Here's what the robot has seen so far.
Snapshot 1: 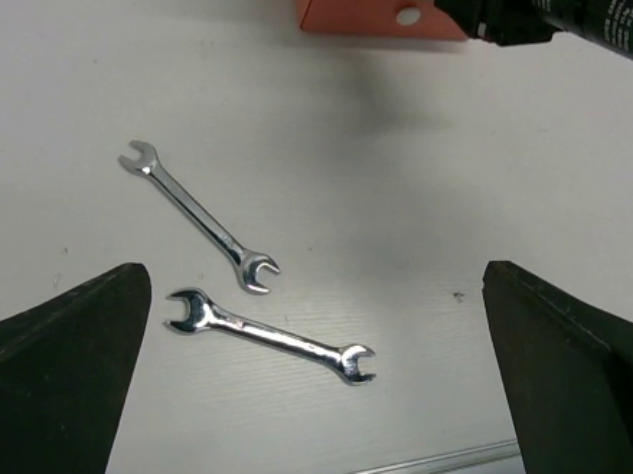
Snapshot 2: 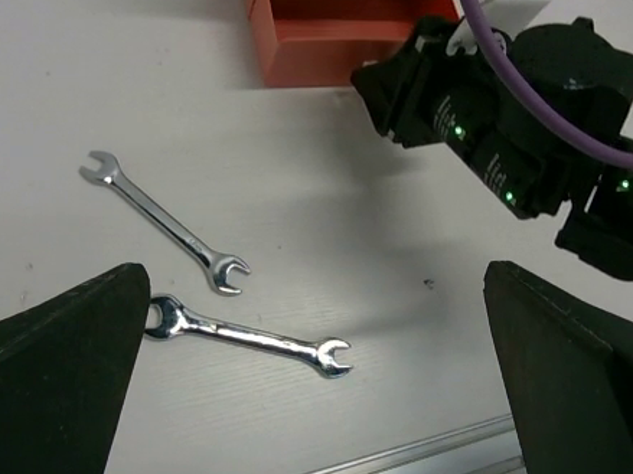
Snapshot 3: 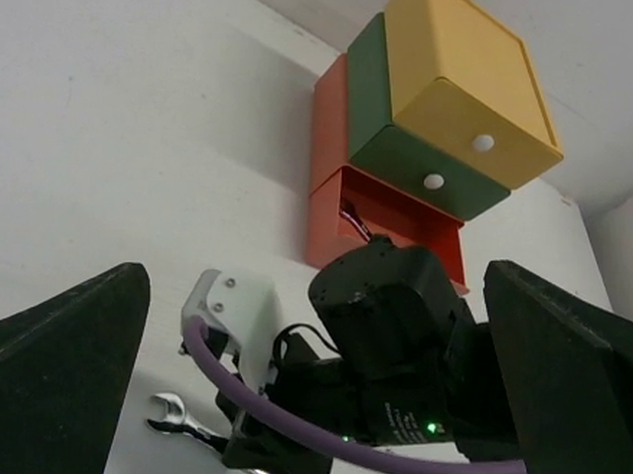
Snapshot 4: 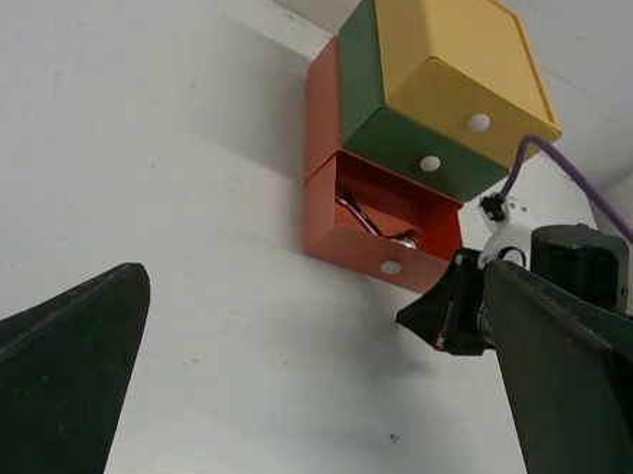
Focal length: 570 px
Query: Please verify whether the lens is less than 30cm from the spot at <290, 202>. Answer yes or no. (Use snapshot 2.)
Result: no
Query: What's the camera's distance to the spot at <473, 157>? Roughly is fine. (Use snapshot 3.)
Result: about 58cm
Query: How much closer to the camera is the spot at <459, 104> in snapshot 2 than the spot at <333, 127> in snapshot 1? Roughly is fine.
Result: 10cm
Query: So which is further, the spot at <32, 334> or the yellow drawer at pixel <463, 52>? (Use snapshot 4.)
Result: the yellow drawer at pixel <463, 52>
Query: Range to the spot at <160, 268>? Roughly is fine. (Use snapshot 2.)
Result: about 41cm
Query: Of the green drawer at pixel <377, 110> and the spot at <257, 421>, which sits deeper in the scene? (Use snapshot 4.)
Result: the green drawer at pixel <377, 110>
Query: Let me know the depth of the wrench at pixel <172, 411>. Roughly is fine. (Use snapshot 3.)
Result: about 44cm
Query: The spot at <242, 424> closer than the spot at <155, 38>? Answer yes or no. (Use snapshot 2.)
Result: yes
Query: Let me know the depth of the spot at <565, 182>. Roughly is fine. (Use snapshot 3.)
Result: about 111cm
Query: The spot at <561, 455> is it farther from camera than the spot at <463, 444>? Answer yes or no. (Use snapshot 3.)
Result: no
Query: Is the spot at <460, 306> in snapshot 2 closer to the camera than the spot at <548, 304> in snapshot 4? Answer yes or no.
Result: no
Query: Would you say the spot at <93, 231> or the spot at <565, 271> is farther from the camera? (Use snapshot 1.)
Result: the spot at <565, 271>
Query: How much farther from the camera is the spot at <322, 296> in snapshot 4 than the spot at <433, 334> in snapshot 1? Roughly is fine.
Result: 13cm
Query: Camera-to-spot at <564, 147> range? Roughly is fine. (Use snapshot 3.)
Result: about 103cm
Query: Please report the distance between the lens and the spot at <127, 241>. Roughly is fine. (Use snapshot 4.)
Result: about 49cm
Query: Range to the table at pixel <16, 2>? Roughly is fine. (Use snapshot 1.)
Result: about 43cm
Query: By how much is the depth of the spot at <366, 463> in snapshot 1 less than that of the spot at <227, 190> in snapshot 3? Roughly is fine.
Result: 18cm
